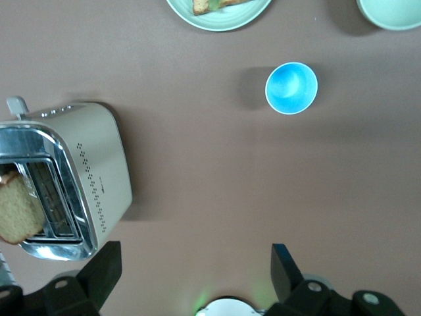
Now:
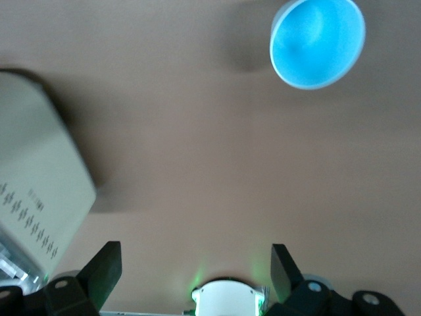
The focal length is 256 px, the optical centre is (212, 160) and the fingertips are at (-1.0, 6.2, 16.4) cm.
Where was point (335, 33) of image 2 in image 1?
[304, 86]
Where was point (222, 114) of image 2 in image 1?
[234, 140]
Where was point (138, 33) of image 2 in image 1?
[183, 83]
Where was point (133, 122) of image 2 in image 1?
[169, 144]
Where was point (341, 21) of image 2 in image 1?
[307, 79]
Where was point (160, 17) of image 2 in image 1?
[199, 74]
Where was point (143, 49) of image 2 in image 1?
[185, 93]
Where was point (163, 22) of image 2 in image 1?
[200, 77]
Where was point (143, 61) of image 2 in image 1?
[184, 101]
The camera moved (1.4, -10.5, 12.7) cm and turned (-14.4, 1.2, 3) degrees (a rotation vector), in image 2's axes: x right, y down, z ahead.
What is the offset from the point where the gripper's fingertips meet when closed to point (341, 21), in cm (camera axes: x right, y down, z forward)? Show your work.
In image 1: (307, 79)
Lens distortion: small
Corrected for the turn = (307, 79) rotated by (14.4, -1.2, -3) degrees = (306, -4)
Parallax in x = 306 - 341 = -35 px
Pixels from centre = 306 - 212 = 94 px
Depth = (focal length * move right - pixels from centre * move ahead) / parallax = (256 * 1.4 - 94 * 12.7) / (-35) = (358.4 - 1193.8) / (-35) = -835.4 / (-35) = 23.9 cm
Right of the camera: about 12.2 cm
Down from the camera: about -13.2 cm
From the fingertips = (right, down, depth) - fingertips = (12.2, -13.2, 23.9) - (-1.0, 6.2, 16.4) = (13.2, -19.4, 7.5) cm
Would the fingertips close on that exact spot? no
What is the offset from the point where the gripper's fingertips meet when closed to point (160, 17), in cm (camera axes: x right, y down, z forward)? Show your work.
In image 1: (199, 74)
Lens distortion: small
Corrected for the turn = (199, 74) rotated by (14.4, -1.2, -3) degrees = (185, -5)
Parallax in x = 185 - 160 = 25 px
Pixels from centre = 185 - 212 = -27 px
Depth = (focal length * move right - pixels from centre * move ahead) / parallax = (256 * 1.4 - (-27) * 12.7) / 25 = (358.4 - (-342.9)) / 25 = 701.3 / 25 = 28.1 cm
Right of the camera: about -5.8 cm
Down from the camera: about -16.0 cm
From the fingertips = (right, down, depth) - fingertips = (-5.8, -16.0, 28.1) - (-1.0, 6.2, 16.4) = (-4.8, -22.2, 11.7) cm
Would the fingertips close on that exact spot? no
